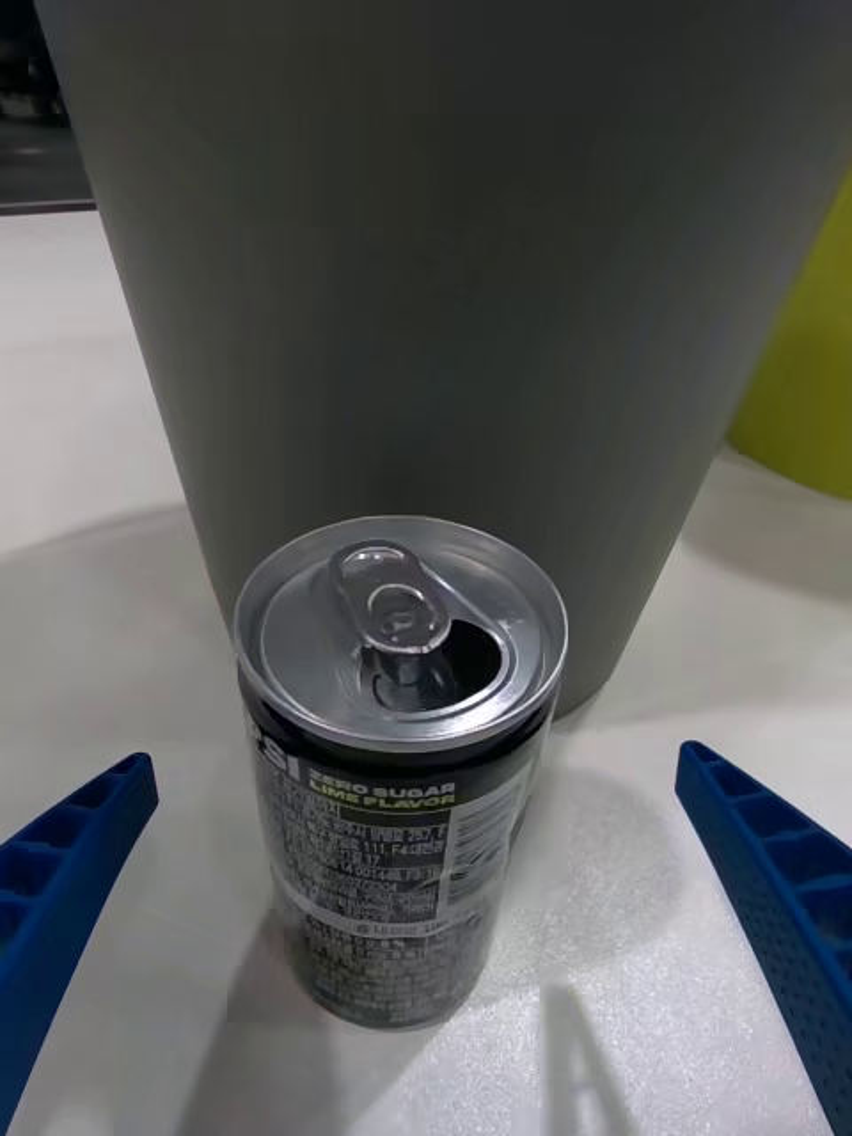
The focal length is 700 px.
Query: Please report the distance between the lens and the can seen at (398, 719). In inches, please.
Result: About 3.8 in from the camera.
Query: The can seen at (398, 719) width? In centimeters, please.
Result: That'd be about 4.5 cm.
